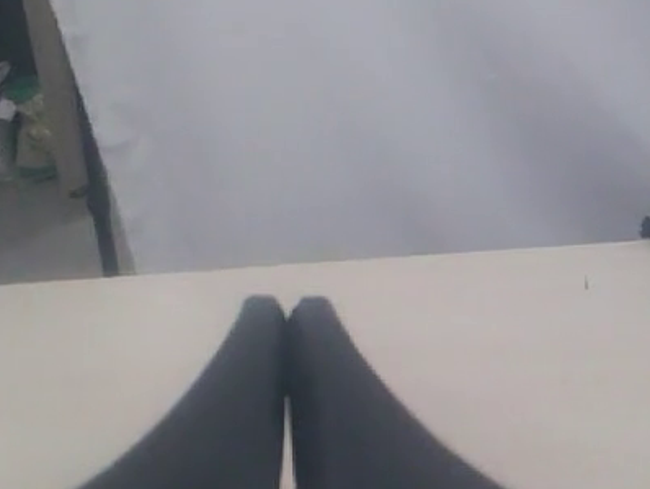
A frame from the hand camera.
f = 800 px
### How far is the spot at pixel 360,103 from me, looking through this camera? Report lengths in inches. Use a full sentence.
The spot at pixel 360,103 is at a depth of 29.9 in.

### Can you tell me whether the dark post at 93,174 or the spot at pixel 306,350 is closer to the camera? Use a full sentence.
Between the dark post at 93,174 and the spot at pixel 306,350, the one more in the foreground is the spot at pixel 306,350.

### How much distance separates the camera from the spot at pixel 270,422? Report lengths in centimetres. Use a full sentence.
The estimated depth of the spot at pixel 270,422 from the camera is 8.4 cm.

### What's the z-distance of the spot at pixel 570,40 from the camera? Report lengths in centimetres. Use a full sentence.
The spot at pixel 570,40 lies at roughly 72.3 cm from the camera.

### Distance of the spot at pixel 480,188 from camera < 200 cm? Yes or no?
Yes

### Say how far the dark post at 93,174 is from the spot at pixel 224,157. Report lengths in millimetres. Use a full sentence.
The direct distance between the dark post at 93,174 and the spot at pixel 224,157 works out to 208 mm.

